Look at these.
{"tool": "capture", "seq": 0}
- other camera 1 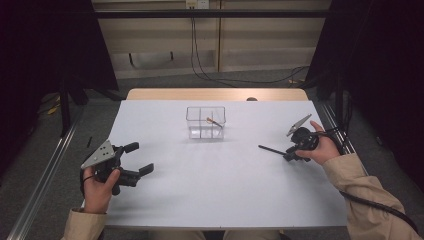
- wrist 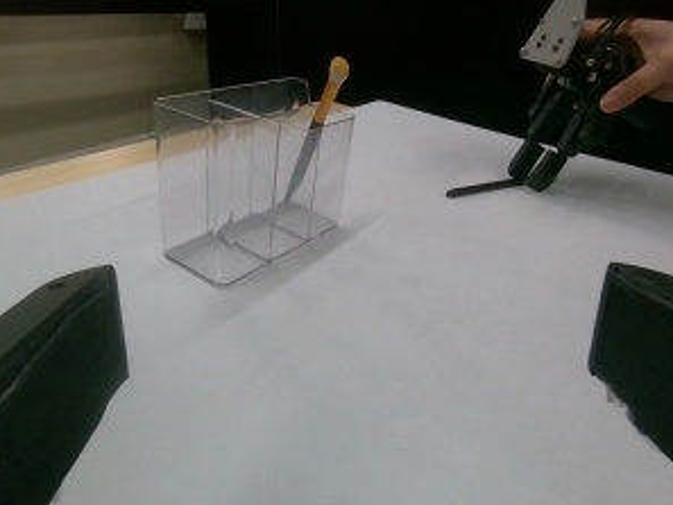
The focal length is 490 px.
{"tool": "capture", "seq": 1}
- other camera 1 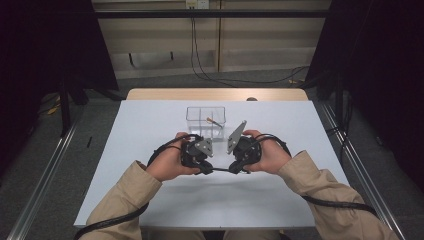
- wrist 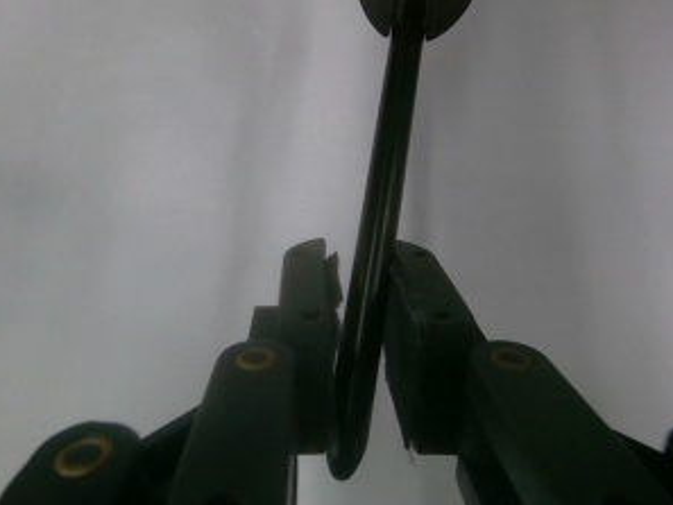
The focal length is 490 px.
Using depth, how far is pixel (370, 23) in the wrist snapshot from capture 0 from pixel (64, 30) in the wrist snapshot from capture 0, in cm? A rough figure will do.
~87 cm
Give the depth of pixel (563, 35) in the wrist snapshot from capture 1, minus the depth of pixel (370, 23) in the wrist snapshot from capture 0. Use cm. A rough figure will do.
-116 cm
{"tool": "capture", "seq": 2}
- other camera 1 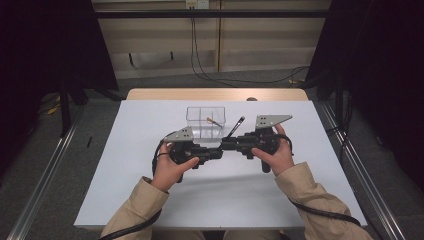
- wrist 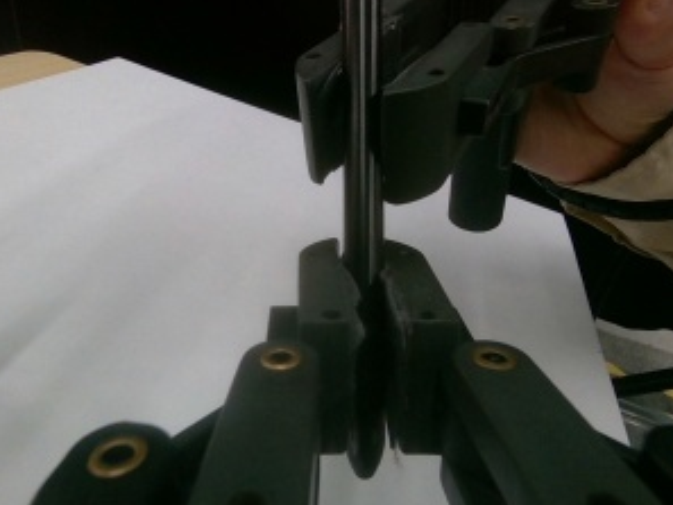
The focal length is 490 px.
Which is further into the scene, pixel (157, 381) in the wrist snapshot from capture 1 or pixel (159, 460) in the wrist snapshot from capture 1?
pixel (157, 381) in the wrist snapshot from capture 1
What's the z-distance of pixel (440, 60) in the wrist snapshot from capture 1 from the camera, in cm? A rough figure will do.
~18 cm
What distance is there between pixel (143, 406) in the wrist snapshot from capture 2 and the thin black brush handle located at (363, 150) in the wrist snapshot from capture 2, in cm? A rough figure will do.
~17 cm
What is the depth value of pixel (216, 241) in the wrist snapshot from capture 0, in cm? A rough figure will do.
~28 cm
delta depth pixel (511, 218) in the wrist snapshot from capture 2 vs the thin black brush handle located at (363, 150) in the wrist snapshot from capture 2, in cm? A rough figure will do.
~39 cm
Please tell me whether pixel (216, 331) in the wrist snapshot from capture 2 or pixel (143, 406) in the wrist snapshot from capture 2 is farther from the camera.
pixel (216, 331) in the wrist snapshot from capture 2
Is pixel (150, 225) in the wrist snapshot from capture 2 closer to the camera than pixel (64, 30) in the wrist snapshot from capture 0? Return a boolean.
true
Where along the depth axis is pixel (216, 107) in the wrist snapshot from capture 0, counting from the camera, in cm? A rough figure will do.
~30 cm
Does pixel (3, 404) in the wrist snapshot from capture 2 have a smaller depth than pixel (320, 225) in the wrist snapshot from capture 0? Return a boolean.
true
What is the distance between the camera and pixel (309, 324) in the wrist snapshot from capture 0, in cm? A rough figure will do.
~27 cm
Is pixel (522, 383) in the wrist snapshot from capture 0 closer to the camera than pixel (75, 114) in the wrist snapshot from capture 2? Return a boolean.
true
